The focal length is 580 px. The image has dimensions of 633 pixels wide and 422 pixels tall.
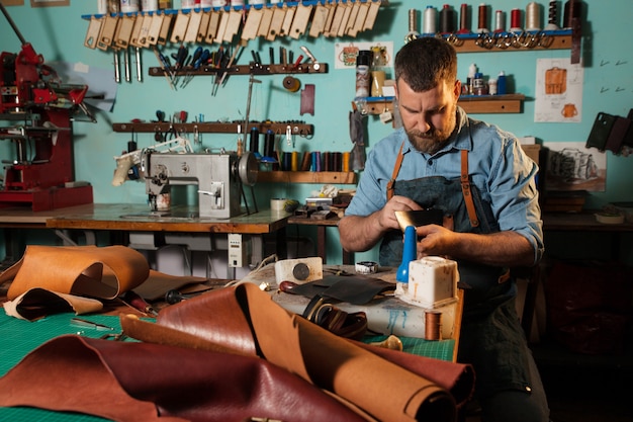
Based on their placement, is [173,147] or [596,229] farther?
[173,147]

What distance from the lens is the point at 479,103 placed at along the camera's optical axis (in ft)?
13.3

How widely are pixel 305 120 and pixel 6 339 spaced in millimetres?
3210

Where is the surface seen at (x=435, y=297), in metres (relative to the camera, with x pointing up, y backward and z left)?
(-0.23, -1.54, -0.31)

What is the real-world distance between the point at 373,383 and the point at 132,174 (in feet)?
11.3

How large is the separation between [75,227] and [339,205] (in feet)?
5.59

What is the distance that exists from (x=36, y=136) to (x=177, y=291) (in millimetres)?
2912

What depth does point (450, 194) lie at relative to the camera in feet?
7.57

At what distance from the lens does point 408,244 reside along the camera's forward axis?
1700 millimetres

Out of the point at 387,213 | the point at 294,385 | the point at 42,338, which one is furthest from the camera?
the point at 387,213

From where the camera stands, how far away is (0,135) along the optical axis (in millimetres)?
3830

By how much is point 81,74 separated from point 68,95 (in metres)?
0.58

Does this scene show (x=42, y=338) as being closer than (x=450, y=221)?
Yes

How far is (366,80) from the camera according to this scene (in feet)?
13.8

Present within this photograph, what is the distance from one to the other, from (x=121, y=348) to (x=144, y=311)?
2.36 ft

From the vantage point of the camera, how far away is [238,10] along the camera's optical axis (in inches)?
171

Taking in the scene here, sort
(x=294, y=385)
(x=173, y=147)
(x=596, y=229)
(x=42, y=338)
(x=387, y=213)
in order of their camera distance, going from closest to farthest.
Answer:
(x=294, y=385), (x=42, y=338), (x=387, y=213), (x=596, y=229), (x=173, y=147)

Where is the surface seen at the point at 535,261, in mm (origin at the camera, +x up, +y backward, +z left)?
(-193, -2215, -834)

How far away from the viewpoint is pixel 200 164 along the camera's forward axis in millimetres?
3643

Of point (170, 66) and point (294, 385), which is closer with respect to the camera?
point (294, 385)

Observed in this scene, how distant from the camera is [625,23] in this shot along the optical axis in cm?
396

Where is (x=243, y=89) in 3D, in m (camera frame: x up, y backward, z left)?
(0.94, -4.52, 0.57)

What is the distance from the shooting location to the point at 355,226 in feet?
7.99
